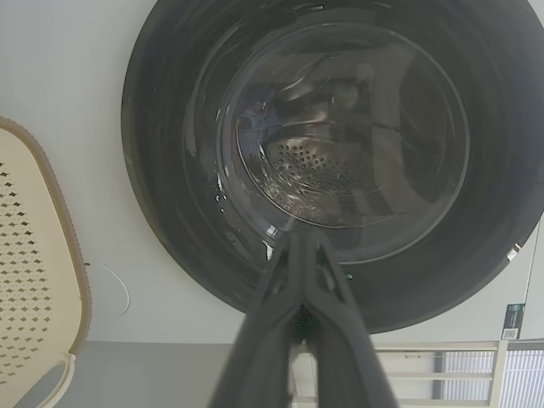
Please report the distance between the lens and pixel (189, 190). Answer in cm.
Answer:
44.4 centimetres
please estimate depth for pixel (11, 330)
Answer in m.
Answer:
0.466 metres
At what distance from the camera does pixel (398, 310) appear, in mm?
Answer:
474 millimetres
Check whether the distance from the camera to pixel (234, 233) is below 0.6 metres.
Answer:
Yep
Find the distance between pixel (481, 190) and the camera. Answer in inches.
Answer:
16.3 inches
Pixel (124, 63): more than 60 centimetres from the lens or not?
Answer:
Nope
